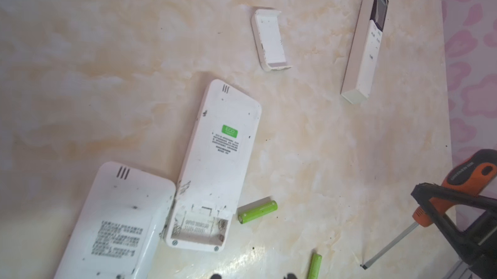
Input: Would a robot that believes the green battery at (313,272) is further left than the face-down white remote in this view be mistaken?
Options: no | yes
Output: yes
Input: To pass between the green battery at (313,272) and the face-down white remote without going around either, which side of the face-down white remote should the fingers skim past, right or left?
Options: right | left
Output: right
